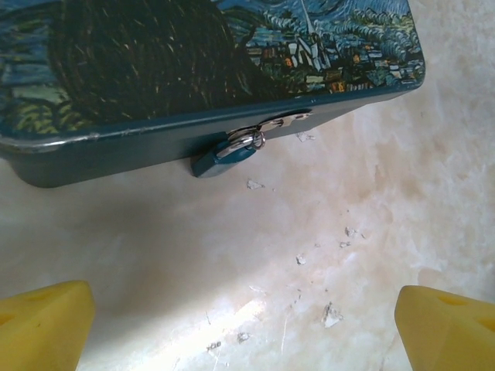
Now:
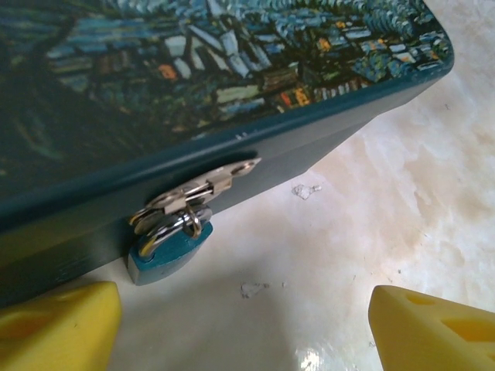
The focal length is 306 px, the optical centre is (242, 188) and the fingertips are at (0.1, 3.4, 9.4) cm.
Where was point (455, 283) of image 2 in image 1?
[381, 231]
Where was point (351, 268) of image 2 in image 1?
[318, 196]
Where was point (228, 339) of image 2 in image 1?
[233, 208]
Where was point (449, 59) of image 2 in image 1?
[421, 79]
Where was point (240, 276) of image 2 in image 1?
[249, 174]
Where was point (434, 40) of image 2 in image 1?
[416, 66]
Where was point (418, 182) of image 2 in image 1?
[380, 159]
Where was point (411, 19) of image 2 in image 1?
[407, 49]
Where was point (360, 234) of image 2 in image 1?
[330, 177]
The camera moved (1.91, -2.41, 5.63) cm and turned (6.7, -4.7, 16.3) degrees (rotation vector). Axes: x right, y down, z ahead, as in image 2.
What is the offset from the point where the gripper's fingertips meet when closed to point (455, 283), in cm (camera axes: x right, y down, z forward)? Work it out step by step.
In image 1: (381, 231)
Lens distortion: small
With the camera's turn undone = (381, 231) rotated by (-6.7, 4.7, -16.3) degrees = (427, 223)
Shift in y = 223 − 283 = -60 px
Pixels from centre = 223 − 188 = 35 px
Depth = (focal length × move down − pixels from centre × move ahead) ÷ shift = (306 × (-2.41) − 35 × 5.63) ÷ (-60) = (-737.46 − 197.05) ÷ (-60) = -934.51 ÷ (-60) = 15.6 cm
Right of the camera ≈ 11.0 cm
Down from the camera ≈ 4.9 cm
Offset = (right, down, depth) − fingertips = (11.0, 4.9, 15.6) − (0.1, 3.4, 9.4) = (10.9, 1.5, 6.2) cm
Is that point where the fingertips would close? no
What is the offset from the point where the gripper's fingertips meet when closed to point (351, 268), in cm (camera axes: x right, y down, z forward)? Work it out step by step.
In image 1: (318, 196)
Lens distortion: small
With the camera's turn undone = (318, 196) rotated by (-6.7, 4.7, -16.3) degrees = (350, 206)
Shift in y = 206 − 268 = -62 px
Pixels from centre = 206 − 188 = 18 px
Depth = (focal length × move down − pixels from centre × move ahead) ÷ shift = (306 × (-2.41) − 18 × 5.63) ÷ (-62) = (-737.46 − 101.34) ÷ (-62) = -838.8 ÷ (-62) = 13.5 cm
Right of the camera = (x − centre x) × depth ÷ focal length = (351 − 242) × 13.5 ÷ 306 = 4.8 cm
Down from the camera = (y − centre y) × depth ÷ focal length = (268 − 188) × 13.5 ÷ 306 = 3.5 cm
Offset = (right, down, depth) − fingertips = (4.8, 3.5, 13.5) − (0.1, 3.4, 9.4) = (4.7, 0.1, 4.1) cm
Is that point where the fingertips would close? no
